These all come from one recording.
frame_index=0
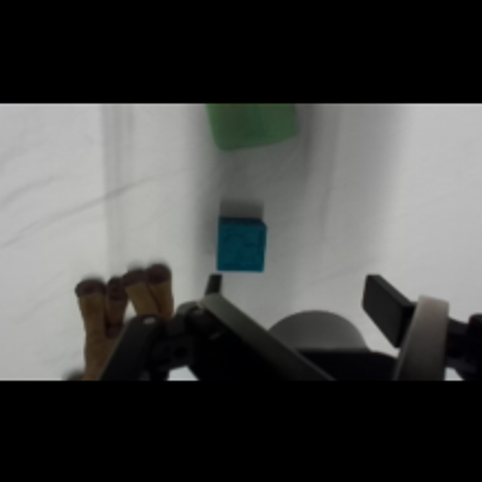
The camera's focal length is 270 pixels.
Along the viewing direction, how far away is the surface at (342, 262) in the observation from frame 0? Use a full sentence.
The estimated depth of the surface at (342, 262) in the observation from frame 0 from the camera is 0.371 metres.
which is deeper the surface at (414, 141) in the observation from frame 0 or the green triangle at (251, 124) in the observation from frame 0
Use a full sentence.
Measured from the camera, the farther of the surface at (414, 141) in the observation from frame 0 and the green triangle at (251, 124) in the observation from frame 0 is the surface at (414, 141) in the observation from frame 0.
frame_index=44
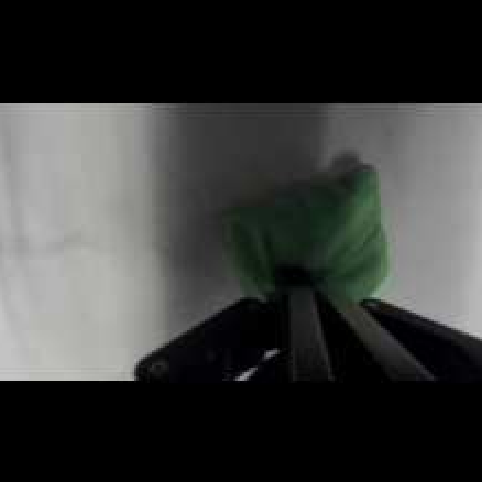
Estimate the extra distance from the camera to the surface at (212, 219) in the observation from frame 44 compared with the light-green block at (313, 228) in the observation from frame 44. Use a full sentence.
The front-to-back separation from the light-green block at (313, 228) in the observation from frame 44 back to the surface at (212, 219) in the observation from frame 44 is 0.033 metres.
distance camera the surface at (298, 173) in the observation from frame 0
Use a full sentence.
The depth of the surface at (298, 173) in the observation from frame 0 is 0.343 metres.
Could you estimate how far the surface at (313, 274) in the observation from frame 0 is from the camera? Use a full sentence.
The surface at (313, 274) in the observation from frame 0 has a depth from the camera of 0.371 metres.
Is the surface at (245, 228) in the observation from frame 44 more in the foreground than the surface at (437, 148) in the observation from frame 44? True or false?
true
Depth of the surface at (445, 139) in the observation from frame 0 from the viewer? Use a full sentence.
From the lens, the surface at (445, 139) in the observation from frame 0 is about 0.346 metres away.
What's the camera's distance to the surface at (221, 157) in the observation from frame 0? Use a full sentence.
The camera sees the surface at (221, 157) in the observation from frame 0 at a depth of 0.333 metres.
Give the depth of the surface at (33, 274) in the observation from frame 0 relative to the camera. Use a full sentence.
The surface at (33, 274) in the observation from frame 0 appears at a camera distance of 0.347 metres.
